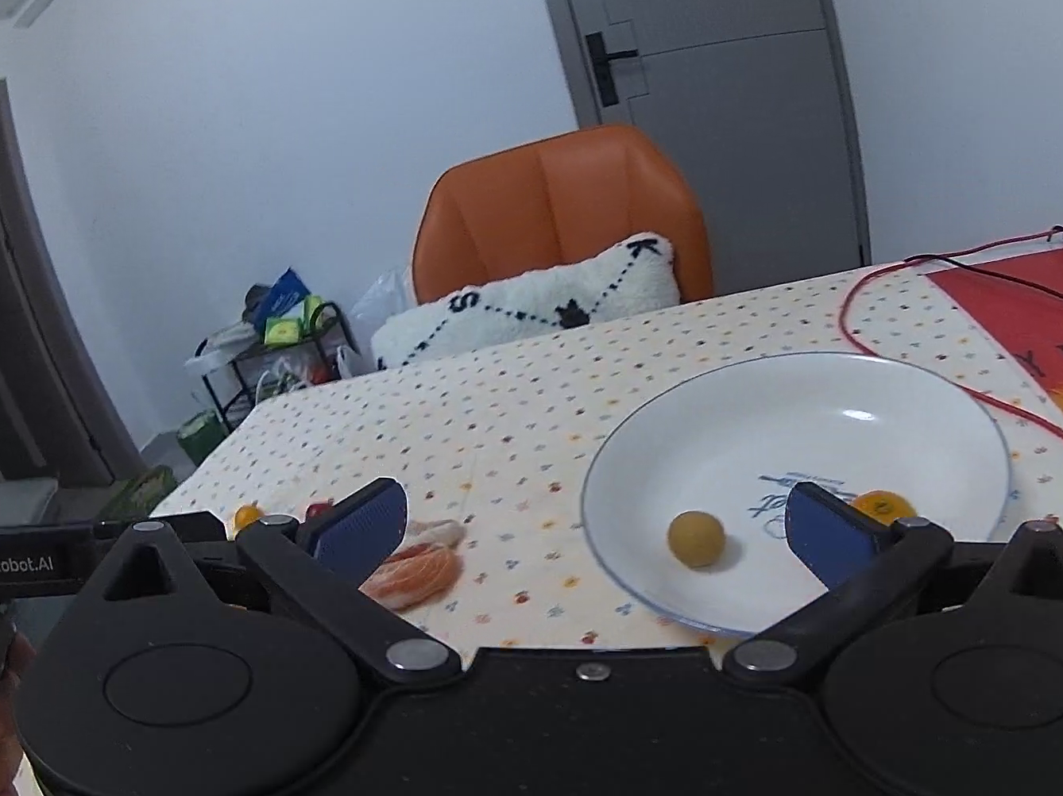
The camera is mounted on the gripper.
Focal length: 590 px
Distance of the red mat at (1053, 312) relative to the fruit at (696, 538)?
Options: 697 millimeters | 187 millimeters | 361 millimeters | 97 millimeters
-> 361 millimeters
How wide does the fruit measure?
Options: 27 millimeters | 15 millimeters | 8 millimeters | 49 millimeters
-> 27 millimeters
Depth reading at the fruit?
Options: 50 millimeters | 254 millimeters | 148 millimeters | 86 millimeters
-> 254 millimeters
